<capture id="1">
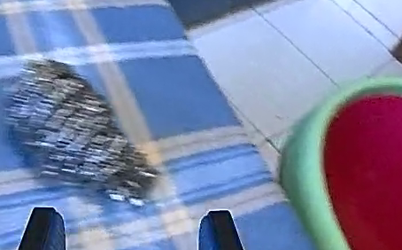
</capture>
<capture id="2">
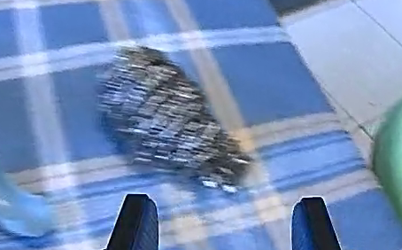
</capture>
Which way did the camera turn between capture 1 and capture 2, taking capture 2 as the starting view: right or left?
right
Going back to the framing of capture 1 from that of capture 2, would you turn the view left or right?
right
